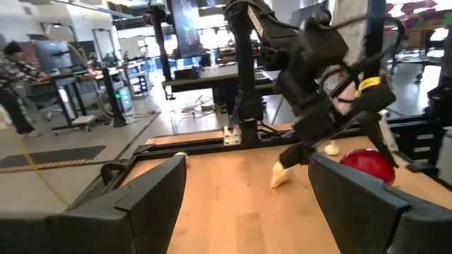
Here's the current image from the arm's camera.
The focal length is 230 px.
Measured against the claw, the red tomato lies right.
The axial distance from the jaws to the red tomato is 18.4 centimeters.
